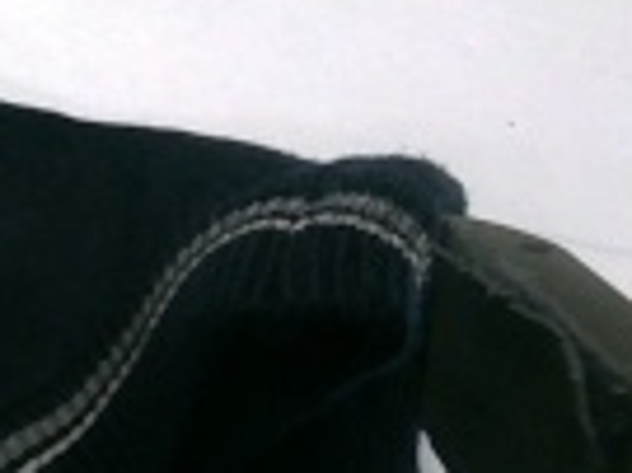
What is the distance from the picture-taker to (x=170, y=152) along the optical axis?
17.3 cm

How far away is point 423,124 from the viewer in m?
0.195

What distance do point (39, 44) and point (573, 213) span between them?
0.333 ft

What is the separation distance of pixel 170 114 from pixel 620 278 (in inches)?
3.20

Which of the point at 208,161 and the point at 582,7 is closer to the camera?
the point at 208,161

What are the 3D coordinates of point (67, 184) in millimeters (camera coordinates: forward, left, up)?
(167, 42, 9)

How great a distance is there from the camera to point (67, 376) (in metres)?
0.138

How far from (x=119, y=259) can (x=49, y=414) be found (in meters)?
0.039

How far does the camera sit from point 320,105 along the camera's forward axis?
19.3 centimetres

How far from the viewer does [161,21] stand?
19.9 centimetres

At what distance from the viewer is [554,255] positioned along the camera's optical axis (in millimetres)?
102

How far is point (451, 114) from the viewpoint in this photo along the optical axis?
0.646ft

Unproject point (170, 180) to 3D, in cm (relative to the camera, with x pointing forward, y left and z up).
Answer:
(17.0, 2.5, 0.9)

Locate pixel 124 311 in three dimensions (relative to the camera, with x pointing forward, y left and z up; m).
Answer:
(0.149, 0.029, -0.011)

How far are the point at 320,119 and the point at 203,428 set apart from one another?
0.082 m

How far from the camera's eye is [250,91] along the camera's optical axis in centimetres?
19.3

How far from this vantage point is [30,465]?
0.118 meters

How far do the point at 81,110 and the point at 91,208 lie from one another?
0.086ft

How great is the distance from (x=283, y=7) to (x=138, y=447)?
0.112 metres
